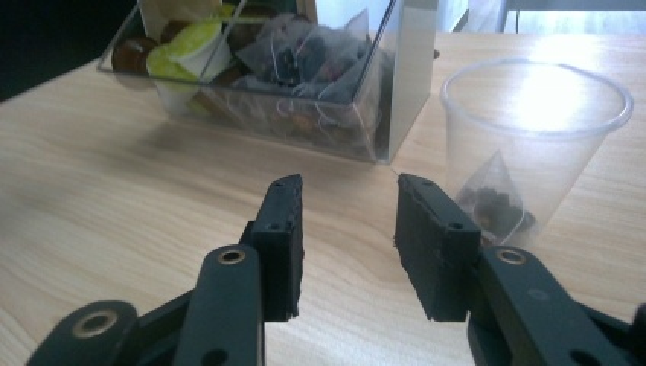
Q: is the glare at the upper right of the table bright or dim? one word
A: Bright
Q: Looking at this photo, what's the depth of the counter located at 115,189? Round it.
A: approximately 0.29 m
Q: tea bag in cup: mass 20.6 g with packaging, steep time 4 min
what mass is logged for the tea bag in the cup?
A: 20.6 g with packaging
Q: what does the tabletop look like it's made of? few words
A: light wood or wood laminate
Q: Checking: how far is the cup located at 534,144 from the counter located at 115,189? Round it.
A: approximately 0.31 m
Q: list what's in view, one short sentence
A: A black two-jaw gripper, a clear plastic cup with a tea bag in it, and a clear bin of tea bags and capsules on a wooden table.
